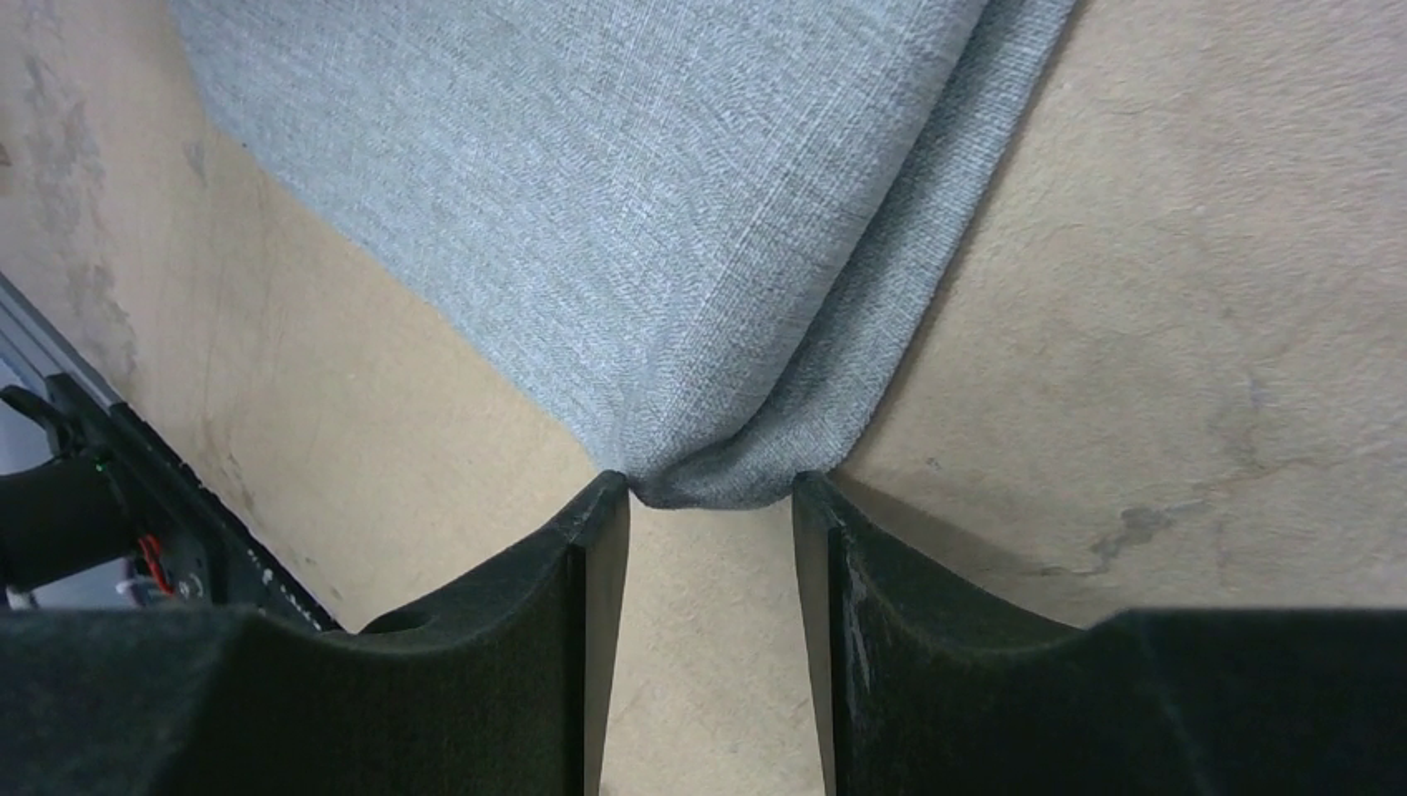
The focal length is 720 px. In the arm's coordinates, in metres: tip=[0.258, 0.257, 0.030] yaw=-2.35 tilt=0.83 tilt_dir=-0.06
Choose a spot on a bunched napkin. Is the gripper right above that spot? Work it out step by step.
Bunched napkin: at (664, 216)
Where the gripper would land: (739, 467)
Gap right in the picture ≈ -0.017 m
Gap up in the picture ≈ 0.052 m
Picture right, in the arm's axes = (cos(yaw), sin(yaw)) = (cos(-2.35), sin(-2.35)) = (-0.703, -0.711)
Picture up, in the arm's axes = (-sin(yaw), cos(yaw)) = (0.711, -0.703)
Move = gap right × picture right + gap up × picture up = -0.017 × (-0.703, -0.711) + 0.052 × (0.711, -0.703) = (0.049, -0.024) m
New position = tip + move = (0.258, 0.257) + (0.049, -0.024) = (0.307, 0.233) m
Length of the move = √(0.049² + (-0.024)²) = 0.055 m
Lined up (within 0.02 m)? 0.055 ≥ 0.02, so no
